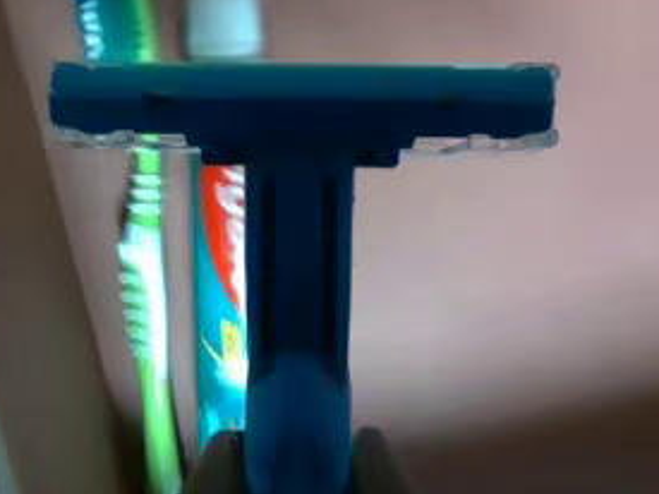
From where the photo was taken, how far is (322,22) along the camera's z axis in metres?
0.197

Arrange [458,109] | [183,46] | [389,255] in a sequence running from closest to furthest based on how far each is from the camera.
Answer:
[458,109]
[183,46]
[389,255]

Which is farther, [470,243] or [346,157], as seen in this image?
[470,243]

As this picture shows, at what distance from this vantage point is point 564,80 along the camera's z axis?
0.687 ft

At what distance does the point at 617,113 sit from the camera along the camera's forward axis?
21.4 cm

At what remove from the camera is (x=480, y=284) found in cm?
21.9

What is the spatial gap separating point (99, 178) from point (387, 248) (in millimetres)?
78

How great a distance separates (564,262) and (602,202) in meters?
0.019

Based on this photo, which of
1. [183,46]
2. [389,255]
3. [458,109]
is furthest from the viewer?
[389,255]

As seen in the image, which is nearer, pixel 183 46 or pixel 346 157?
pixel 346 157

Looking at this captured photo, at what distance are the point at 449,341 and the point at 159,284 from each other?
0.268 feet

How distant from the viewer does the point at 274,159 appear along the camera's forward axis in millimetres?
69

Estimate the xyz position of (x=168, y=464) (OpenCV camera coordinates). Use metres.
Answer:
(-0.044, 0.058, 0.212)

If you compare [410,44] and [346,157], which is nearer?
[346,157]

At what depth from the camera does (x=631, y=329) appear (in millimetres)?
229

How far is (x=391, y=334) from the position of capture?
0.718 feet

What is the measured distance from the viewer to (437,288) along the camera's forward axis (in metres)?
0.218

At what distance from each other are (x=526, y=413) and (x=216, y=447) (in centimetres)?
15.8

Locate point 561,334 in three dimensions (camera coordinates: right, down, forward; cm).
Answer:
(6.5, 2.4, 22.6)

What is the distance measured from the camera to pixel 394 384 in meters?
0.222

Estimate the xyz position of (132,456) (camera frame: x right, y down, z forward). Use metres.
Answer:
(-0.054, 0.058, 0.215)

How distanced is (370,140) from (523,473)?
18.9 cm

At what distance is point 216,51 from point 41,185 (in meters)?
0.057
